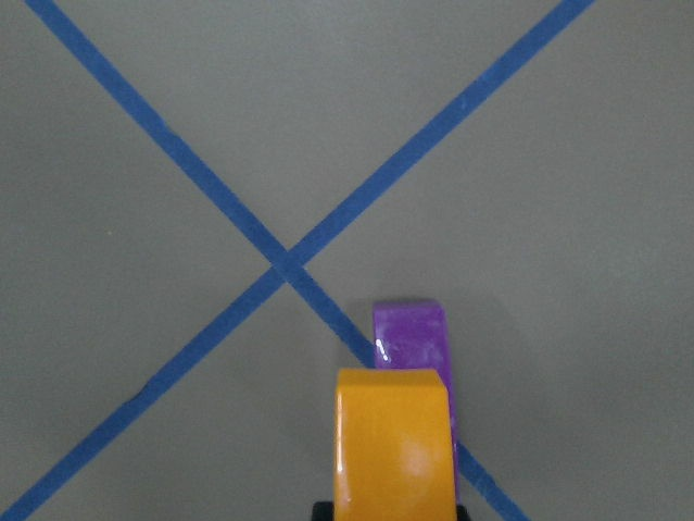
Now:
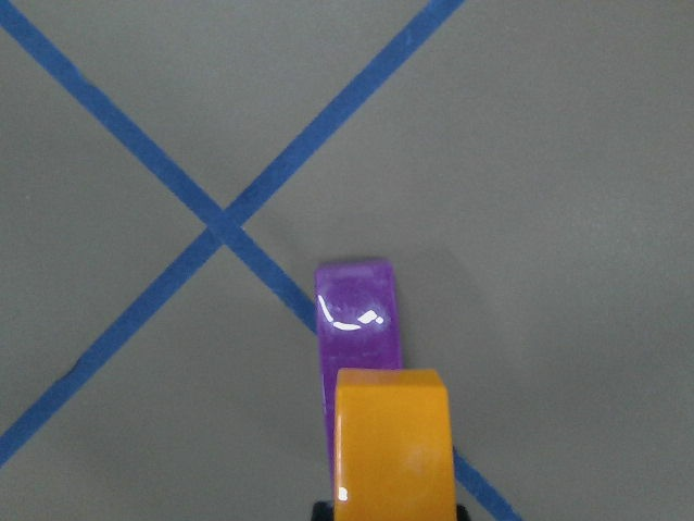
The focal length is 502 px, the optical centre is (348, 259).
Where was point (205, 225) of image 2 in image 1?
[271, 264]
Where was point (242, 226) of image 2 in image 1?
[304, 266]
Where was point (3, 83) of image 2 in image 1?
[95, 130]
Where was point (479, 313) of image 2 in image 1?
[520, 354]
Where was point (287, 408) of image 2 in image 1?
hidden
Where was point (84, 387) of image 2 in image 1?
[150, 409]
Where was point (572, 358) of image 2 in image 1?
[607, 399]
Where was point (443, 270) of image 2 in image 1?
[488, 313]
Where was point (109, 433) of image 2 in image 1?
[170, 453]
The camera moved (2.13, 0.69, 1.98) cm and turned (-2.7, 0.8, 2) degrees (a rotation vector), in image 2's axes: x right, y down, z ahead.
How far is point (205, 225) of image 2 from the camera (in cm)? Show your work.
Match in image 1: (271, 264)
Lens distortion: small
Corrected for the turn = (271, 264) rotated by (2.7, -0.8, -2) degrees = (264, 243)
Parallax in x = 264 - 205 = 59 px
Pixels from centre = 264 - 348 = -84 px
Depth = (focal length * move right - pixels from centre * move ahead) / parallax = (502 * 2.13 - (-84) * 1.98) / 59 = (1069.26 - (-166.32)) / 59 = 1235.58 / 59 = 20.9 cm
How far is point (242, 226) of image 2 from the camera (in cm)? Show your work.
Match in image 1: (304, 266)
Lens distortion: small
Corrected for the turn = (304, 266) rotated by (2.7, -0.8, -2) degrees = (297, 244)
Parallax in x = 297 - 242 = 55 px
Pixels from centre = 297 - 348 = -51 px
Depth = (focal length * move right - pixels from centre * move ahead) / parallax = (502 * 2.13 - (-51) * 1.98) / 55 = (1069.26 - (-100.98)) / 55 = 1170.24 / 55 = 21.3 cm
